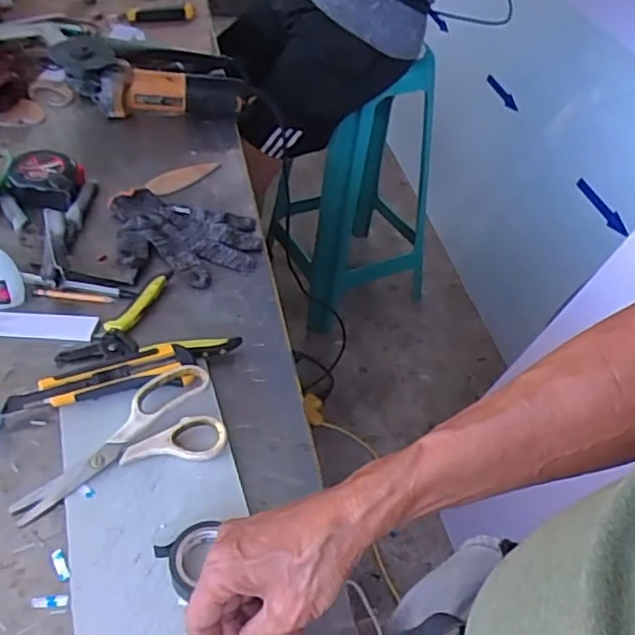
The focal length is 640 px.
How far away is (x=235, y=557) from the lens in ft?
1.209

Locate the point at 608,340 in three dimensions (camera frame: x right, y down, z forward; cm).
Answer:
(16.9, 1.3, 37.0)

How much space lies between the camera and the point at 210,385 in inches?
22.81

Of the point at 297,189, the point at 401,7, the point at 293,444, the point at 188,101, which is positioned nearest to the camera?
the point at 293,444

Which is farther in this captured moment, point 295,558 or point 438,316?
point 438,316

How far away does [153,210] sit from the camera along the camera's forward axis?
30.85 inches

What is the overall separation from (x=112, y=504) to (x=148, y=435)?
0.215ft

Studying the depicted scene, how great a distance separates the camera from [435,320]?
5.960 feet

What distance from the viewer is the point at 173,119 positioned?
38.02 inches

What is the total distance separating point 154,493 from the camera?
20.34 inches

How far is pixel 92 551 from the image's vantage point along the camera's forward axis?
483mm

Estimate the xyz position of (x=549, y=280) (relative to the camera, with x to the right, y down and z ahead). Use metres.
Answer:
(0.695, -0.109, 1.904)

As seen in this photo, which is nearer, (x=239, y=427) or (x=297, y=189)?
(x=239, y=427)

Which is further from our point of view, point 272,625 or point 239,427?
point 239,427

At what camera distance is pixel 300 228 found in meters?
1.878

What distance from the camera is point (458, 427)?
376mm

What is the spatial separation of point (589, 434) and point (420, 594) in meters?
0.194

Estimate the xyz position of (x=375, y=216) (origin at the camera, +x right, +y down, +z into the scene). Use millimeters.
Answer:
(190, -329, 2066)

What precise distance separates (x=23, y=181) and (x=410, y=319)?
3.951 ft

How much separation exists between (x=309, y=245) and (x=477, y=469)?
160.4 cm

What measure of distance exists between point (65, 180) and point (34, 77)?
1.204 feet

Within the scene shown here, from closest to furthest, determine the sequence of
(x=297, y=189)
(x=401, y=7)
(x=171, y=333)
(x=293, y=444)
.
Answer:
(x=293, y=444)
(x=171, y=333)
(x=401, y=7)
(x=297, y=189)

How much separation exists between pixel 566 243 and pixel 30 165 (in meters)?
1.537
